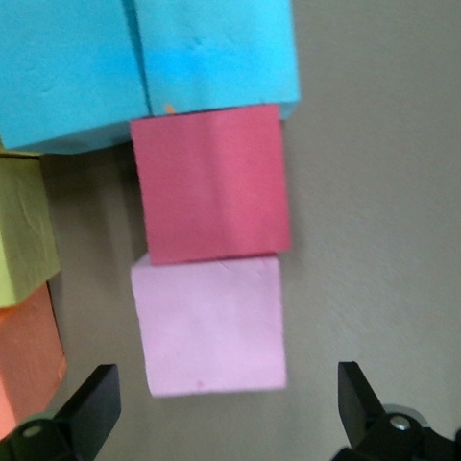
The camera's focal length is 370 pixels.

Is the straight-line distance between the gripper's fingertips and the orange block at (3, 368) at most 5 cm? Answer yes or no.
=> no
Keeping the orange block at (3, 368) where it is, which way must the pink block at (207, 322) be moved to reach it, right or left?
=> left
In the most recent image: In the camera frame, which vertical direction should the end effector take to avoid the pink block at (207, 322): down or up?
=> down
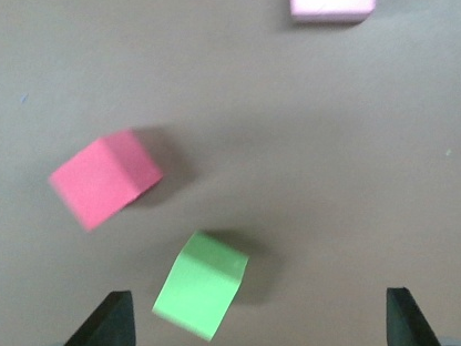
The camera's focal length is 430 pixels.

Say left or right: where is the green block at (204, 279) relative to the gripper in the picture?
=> left
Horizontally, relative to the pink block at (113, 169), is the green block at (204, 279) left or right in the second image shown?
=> right
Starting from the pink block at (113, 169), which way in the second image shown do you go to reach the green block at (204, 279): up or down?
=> down
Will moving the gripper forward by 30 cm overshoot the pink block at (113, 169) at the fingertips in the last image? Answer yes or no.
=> yes
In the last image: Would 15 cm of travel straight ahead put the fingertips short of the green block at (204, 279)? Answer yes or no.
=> yes
